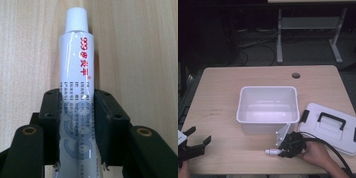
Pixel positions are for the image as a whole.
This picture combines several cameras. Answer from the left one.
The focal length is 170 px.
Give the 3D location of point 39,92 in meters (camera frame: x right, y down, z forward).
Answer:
(-0.034, 0.002, 0.115)

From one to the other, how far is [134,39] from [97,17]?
0.102ft

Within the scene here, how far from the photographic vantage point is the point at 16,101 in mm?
112

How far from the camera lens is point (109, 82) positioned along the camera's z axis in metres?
0.123

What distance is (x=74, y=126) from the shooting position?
87mm

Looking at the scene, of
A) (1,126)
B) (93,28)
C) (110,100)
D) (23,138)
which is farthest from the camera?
(93,28)

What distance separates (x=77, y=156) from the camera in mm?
85

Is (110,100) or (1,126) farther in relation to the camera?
(1,126)

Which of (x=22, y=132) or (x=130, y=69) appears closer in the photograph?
(x=22, y=132)

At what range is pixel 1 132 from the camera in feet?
0.352

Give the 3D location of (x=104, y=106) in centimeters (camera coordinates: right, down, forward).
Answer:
(0.7, 0.8, 8.1)

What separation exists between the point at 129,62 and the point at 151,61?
0.049 feet

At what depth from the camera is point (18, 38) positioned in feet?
0.393

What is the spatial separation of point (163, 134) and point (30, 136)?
9.2 centimetres

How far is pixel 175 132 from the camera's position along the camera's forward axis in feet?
0.403

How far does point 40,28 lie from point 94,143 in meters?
0.089

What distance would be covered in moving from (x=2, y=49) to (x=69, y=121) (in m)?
0.075

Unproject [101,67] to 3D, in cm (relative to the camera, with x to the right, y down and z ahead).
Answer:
(0.8, -1.5, 12.4)

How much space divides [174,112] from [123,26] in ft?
0.224

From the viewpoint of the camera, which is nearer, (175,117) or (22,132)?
(22,132)

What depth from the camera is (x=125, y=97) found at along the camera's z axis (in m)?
0.123

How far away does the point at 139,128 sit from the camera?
0.240 feet

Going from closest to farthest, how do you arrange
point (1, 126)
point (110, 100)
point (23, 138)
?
1. point (23, 138)
2. point (110, 100)
3. point (1, 126)
